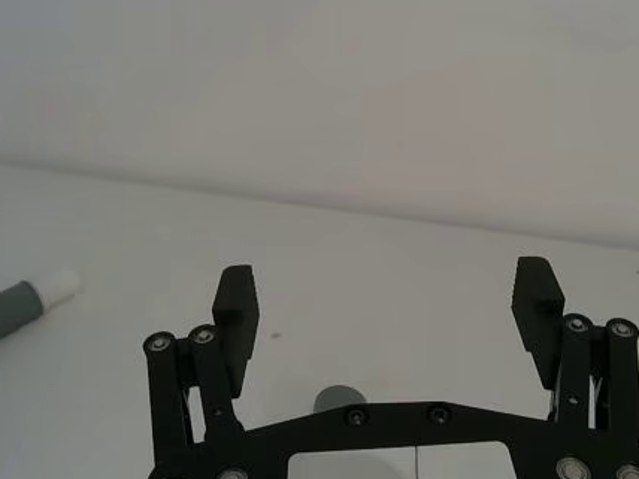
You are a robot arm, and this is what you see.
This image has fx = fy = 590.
Input: Depth check: which is nearer the camera, the point at (454,114) or the point at (48,96)?
Output: The point at (454,114).
Input: Depth check: which is nearer the camera, the point at (182,226) or the point at (282,408)?
Output: The point at (282,408).
Input: Depth check: which is nearer the camera, the point at (221,448) or the point at (136,41)?
Output: The point at (221,448).
Input: How far away from the viewer does the point at (411,169) sit? No need to be exact.
Output: Approx. 55 cm.
